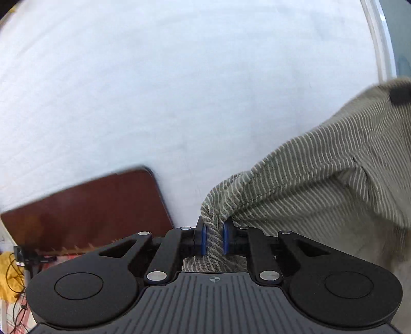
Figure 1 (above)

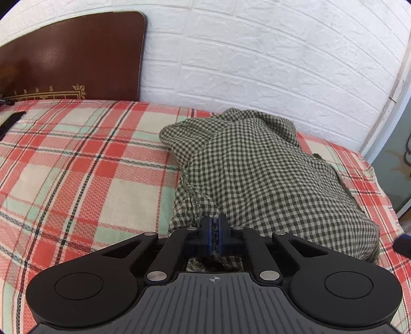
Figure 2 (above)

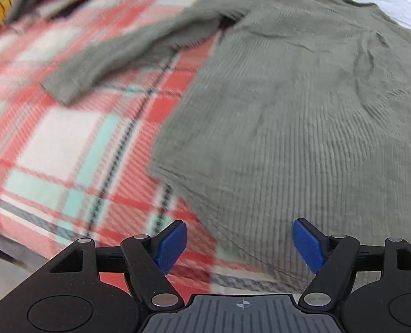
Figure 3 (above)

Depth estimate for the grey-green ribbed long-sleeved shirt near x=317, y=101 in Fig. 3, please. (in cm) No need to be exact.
Roughly 23 cm from the viewpoint.
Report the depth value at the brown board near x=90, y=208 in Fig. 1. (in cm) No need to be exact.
Around 47 cm.
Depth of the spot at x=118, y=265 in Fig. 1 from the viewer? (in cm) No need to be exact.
It's roughly 6 cm from the lens.
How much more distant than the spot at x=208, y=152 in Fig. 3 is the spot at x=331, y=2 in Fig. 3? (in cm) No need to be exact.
The spot at x=331, y=2 in Fig. 3 sits 23 cm further back.
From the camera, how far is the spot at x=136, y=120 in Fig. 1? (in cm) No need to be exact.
Close to 41 cm.
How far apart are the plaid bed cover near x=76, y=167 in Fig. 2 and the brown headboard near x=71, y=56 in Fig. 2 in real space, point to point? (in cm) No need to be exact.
They're about 35 cm apart.
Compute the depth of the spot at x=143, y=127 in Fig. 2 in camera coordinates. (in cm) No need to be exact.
Roughly 36 cm from the viewpoint.
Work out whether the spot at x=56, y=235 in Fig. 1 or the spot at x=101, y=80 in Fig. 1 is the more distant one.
The spot at x=56, y=235 in Fig. 1 is the more distant one.
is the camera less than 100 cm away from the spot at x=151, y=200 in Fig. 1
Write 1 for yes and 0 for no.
1
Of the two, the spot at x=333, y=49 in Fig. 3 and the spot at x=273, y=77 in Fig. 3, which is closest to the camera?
Pretty sure it's the spot at x=273, y=77 in Fig. 3.
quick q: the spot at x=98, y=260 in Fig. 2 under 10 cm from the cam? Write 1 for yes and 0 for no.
1
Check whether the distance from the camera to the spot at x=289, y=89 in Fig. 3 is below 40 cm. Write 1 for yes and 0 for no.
1
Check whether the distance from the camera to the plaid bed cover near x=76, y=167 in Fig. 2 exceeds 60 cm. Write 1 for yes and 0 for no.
0
